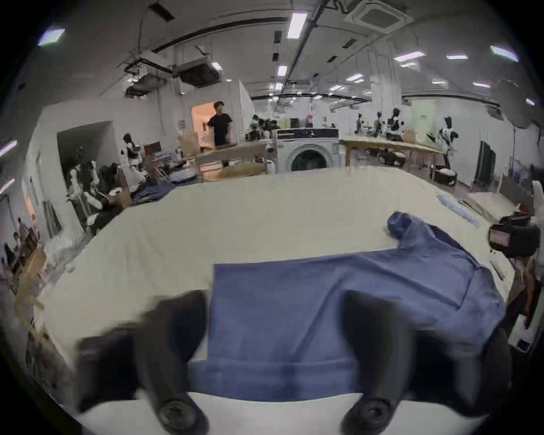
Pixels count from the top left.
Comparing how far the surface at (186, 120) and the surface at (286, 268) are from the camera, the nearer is the surface at (286, 268).
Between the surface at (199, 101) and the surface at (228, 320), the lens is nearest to the surface at (228, 320).
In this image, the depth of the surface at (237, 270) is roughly thirty-two centimetres.
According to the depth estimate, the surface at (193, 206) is sixty-five centimetres from the camera.
